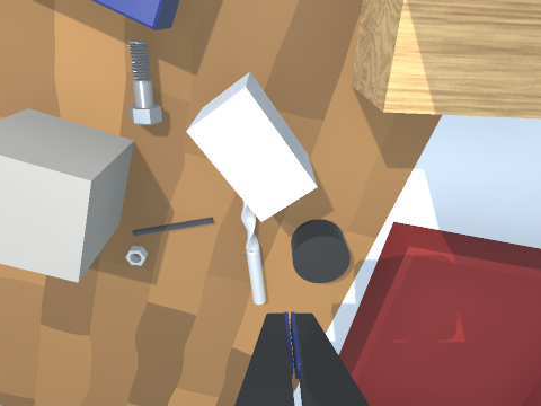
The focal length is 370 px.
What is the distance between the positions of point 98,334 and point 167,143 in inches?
5.54

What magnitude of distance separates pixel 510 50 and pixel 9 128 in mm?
185

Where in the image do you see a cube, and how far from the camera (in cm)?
(37, 192), 13.9 cm

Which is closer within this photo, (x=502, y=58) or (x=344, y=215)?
(x=502, y=58)

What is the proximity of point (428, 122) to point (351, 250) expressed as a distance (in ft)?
0.260

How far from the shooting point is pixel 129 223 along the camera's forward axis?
0.202m

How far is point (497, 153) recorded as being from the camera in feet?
0.613

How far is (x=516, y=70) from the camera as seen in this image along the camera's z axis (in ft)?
0.388

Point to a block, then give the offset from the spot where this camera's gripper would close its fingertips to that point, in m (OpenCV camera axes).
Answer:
(254, 148), offset (-0.011, -0.053, 0.040)

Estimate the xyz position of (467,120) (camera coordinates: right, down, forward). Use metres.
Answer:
(0.094, -0.040, 0.179)

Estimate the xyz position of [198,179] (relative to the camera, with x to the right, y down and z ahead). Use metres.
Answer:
(-0.037, -0.012, 0.191)

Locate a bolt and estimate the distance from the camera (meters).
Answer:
[142,87], 0.161 meters

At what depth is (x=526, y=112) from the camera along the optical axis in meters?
0.124

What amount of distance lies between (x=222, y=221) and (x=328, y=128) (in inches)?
2.94

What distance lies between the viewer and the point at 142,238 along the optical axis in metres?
0.207

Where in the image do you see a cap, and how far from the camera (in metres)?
(319, 252), 0.191 metres

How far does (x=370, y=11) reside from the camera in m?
0.144

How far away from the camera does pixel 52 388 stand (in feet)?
0.860

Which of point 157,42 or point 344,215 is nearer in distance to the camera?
point 157,42

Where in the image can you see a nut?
(139, 252)

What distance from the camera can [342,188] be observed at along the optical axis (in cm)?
19.4
